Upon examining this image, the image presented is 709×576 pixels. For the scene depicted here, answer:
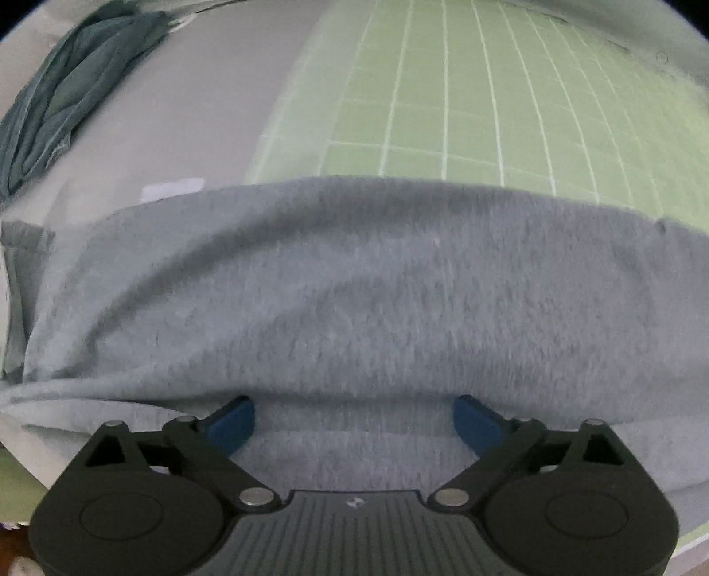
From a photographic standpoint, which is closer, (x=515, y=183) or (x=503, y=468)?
(x=503, y=468)

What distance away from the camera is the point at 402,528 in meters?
0.051

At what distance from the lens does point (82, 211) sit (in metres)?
0.203

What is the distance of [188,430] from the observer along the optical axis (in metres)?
0.086

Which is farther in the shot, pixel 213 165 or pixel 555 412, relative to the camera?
pixel 213 165

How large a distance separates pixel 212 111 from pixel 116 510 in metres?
0.274

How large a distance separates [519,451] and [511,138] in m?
0.209

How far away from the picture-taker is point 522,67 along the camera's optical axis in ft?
0.697

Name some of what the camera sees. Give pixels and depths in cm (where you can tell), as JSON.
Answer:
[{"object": "dark teal garment", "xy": [66, 97]}, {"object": "green checked sheet", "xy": [443, 110], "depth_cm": 19.8}, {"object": "grey fleece garment", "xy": [354, 288]}]

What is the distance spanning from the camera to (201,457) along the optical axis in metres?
0.073

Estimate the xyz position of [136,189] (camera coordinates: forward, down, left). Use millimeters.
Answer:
(200, -100, 168)

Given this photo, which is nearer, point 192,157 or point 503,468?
point 503,468

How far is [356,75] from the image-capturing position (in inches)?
8.33

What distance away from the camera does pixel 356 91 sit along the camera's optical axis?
0.207 metres

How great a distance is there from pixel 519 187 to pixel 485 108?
7.5 cm

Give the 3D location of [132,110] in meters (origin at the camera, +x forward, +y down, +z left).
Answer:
(0.229, -0.211, 0.225)

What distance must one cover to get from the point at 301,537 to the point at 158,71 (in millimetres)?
424

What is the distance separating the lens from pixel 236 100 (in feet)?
0.701
